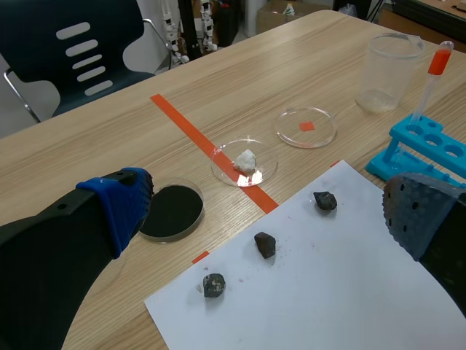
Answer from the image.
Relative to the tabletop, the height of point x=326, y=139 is 0 mm.
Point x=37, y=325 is 219 mm above the tabletop.
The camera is 286 mm above the tabletop.
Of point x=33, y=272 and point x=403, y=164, point x=33, y=272 is higher.
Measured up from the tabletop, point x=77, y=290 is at 210 mm.
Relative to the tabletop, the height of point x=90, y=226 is 218 mm.
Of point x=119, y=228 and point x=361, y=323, point x=361, y=323 is lower.
